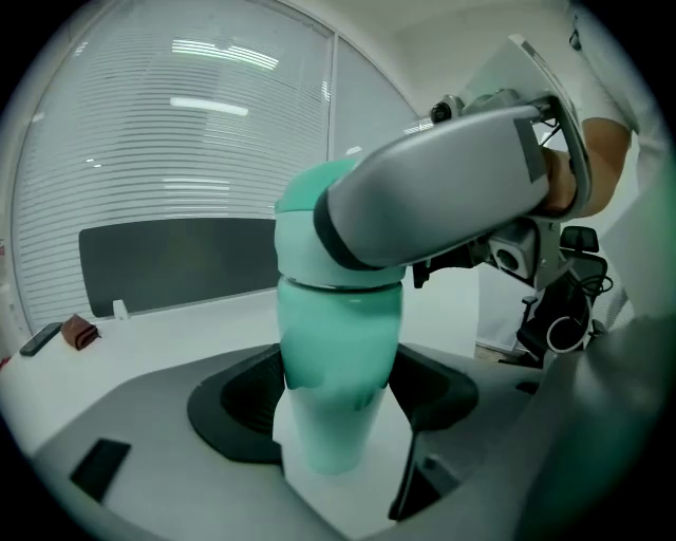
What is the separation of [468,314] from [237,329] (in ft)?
2.02

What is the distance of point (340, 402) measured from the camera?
0.212ft

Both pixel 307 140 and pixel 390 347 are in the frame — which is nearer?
pixel 390 347

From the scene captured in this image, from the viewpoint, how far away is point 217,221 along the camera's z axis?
1.287 feet

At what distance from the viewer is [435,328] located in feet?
1.10

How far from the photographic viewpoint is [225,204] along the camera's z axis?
421mm

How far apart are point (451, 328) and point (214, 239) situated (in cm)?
68.2

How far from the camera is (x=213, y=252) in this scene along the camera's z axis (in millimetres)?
401

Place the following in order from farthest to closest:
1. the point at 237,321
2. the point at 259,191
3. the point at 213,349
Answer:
the point at 259,191 → the point at 237,321 → the point at 213,349

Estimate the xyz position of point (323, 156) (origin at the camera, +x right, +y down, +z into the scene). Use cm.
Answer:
(-6.0, -50.1, 63.0)

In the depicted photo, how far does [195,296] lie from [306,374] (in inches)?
20.32

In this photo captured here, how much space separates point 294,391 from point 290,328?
45 millimetres

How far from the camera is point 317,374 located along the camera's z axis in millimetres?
62

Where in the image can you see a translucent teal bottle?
(338,370)

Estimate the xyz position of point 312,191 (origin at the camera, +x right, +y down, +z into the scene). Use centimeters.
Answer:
(-0.8, -2.6, 5.0)

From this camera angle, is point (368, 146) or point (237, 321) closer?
point (237, 321)

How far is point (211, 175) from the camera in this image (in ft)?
1.22

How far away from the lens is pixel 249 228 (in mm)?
466
